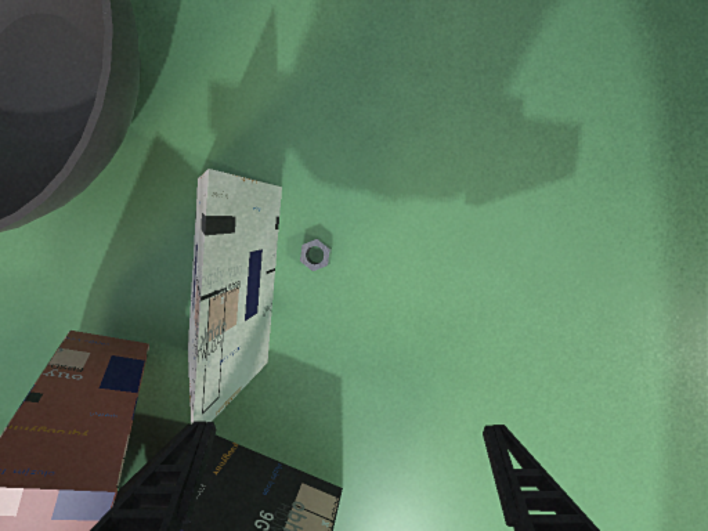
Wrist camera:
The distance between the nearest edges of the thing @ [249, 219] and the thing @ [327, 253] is 0.5 inches.
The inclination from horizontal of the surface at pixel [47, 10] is 8 deg.
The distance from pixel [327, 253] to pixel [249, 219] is 1.7 inches.
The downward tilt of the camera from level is 81 deg.
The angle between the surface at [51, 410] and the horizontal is 90 deg.
